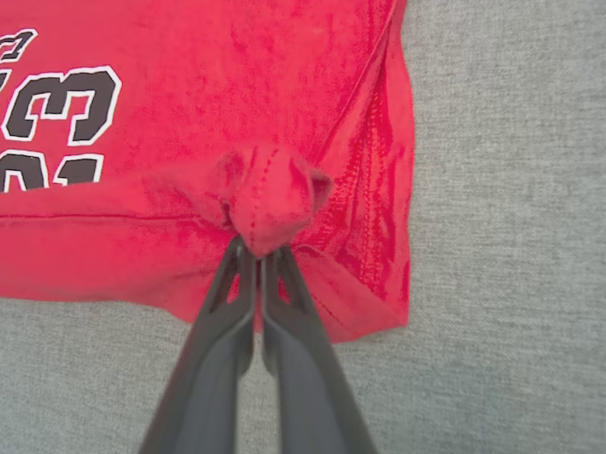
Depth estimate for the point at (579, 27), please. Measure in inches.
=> 6.1 inches
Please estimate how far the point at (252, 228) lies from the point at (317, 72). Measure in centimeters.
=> 10.8 centimeters
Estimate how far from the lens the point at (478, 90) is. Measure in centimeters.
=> 16.0 centimeters
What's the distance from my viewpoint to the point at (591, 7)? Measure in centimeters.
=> 15.7 centimeters
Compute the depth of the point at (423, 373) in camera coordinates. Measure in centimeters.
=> 14.9 centimeters
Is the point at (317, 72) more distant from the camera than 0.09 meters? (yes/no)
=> yes
